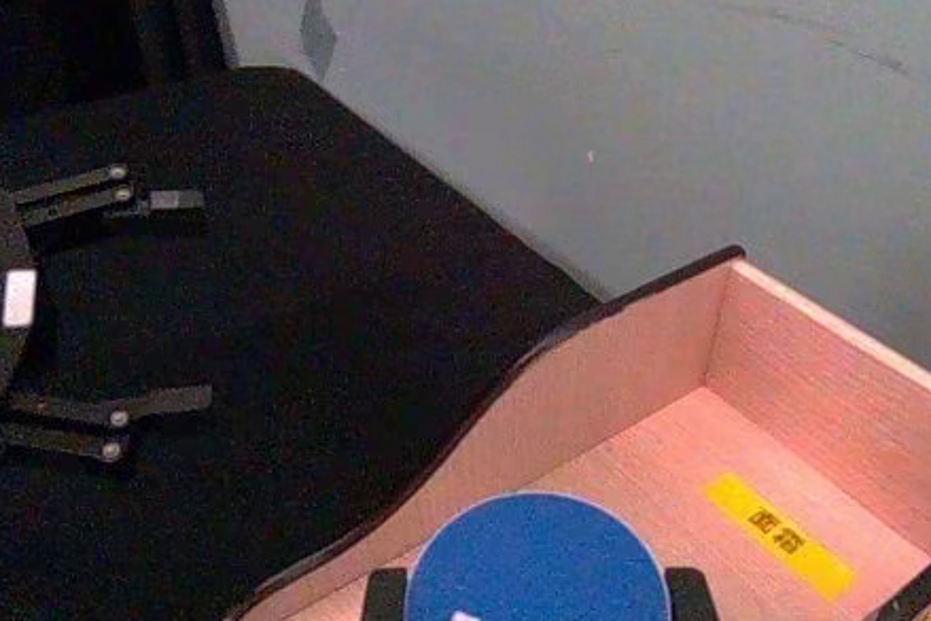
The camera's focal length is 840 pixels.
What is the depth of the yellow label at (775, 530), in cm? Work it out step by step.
Real size ≈ 4.9 cm
Edges: (714, 480), (845, 588)
Size in the image = √((845 - 714)² + (588 - 480)²) = 170 px
Distance = focal length × real size / size in the image = 840 × 4.9 / 170 = 24.2 cm
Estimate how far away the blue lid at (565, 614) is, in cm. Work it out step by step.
Real size ≈ 4.7 cm
Edges: (406, 614), (669, 614)
Size in the image = 669 - 406 = 263 px
Distance = focal length × real size / size in the image = 840 × 4.7 / 263 = 15.0 cm
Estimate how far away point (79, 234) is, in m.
0.284
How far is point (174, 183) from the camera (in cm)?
57.8
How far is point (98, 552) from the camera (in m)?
0.343
